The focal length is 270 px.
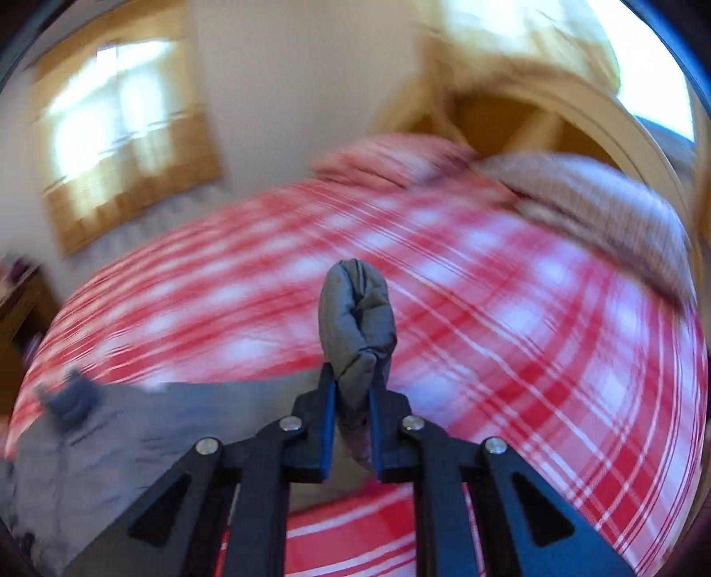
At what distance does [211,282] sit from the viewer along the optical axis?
532mm

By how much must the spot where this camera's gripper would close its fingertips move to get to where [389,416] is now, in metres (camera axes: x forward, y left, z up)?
(-0.043, -0.013, -0.003)

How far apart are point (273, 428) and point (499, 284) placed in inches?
15.68

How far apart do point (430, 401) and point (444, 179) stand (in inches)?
32.23

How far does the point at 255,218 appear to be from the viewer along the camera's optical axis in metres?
0.83

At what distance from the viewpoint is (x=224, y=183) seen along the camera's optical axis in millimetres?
1656

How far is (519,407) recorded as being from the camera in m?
0.22

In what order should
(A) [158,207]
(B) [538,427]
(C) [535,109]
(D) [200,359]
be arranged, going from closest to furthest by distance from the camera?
(B) [538,427]
(D) [200,359]
(C) [535,109]
(A) [158,207]

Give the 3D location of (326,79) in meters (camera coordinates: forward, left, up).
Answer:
(1.551, 0.160, 1.709)

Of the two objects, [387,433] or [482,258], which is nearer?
[387,433]

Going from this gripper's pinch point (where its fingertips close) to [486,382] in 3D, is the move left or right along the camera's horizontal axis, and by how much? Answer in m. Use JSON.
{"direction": "right", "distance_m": 0.147}

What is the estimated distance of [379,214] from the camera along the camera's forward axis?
0.66m

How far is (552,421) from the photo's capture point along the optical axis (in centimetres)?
19.4

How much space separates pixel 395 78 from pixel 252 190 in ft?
4.11

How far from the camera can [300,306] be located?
0.41 metres

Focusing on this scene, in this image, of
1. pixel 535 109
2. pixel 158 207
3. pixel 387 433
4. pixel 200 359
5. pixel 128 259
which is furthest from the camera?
pixel 158 207

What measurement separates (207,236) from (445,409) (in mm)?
867

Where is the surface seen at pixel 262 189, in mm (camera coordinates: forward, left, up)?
(1816, 629, 833)

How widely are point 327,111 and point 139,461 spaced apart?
2.24 meters

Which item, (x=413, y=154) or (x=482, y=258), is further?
(x=413, y=154)

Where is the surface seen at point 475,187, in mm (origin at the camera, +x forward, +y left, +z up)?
(755, -418, 375)

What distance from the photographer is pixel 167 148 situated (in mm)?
1293

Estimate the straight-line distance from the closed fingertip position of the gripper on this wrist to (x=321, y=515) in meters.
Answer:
0.15

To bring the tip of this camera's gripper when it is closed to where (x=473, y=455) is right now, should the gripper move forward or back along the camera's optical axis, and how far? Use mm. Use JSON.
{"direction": "back", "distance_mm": 62}

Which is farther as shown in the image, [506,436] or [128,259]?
[128,259]

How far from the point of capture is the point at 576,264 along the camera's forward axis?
374mm

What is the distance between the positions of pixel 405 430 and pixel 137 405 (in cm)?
38.2
